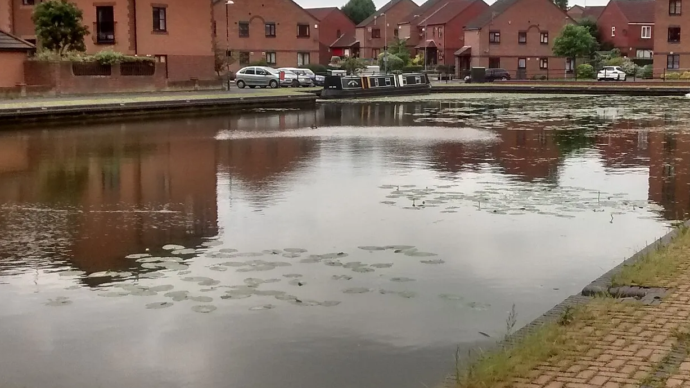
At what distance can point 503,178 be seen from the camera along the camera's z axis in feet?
68.2

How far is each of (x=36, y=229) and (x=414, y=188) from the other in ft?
23.1

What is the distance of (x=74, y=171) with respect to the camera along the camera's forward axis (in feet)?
76.1

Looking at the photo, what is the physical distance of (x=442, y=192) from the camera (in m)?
18.5

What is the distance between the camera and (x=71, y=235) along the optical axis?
14.9 metres

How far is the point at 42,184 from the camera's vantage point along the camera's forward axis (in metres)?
20.9

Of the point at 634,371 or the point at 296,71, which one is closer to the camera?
the point at 634,371

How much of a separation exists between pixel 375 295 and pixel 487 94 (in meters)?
57.0

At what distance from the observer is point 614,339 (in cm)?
826

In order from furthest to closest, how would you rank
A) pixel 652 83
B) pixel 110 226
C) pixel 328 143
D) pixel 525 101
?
pixel 652 83 → pixel 525 101 → pixel 328 143 → pixel 110 226

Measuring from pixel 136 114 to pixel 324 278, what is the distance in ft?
106

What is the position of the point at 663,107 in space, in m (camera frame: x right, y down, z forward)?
(15.85, -4.32, 49.83)

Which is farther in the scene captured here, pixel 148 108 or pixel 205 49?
pixel 205 49

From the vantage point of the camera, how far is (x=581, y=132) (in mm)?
33538

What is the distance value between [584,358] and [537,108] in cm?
4278

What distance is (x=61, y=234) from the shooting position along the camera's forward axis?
15.0m

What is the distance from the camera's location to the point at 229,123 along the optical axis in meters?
39.7

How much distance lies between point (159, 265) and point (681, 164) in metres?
15.0

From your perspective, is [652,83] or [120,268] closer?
[120,268]

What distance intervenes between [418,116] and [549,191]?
25536 millimetres

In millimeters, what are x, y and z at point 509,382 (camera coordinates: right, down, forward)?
(1190, 1367, 7322)

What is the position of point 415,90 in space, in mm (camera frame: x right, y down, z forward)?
(4609, -6737, 66743)

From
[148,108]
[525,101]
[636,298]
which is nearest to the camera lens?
[636,298]
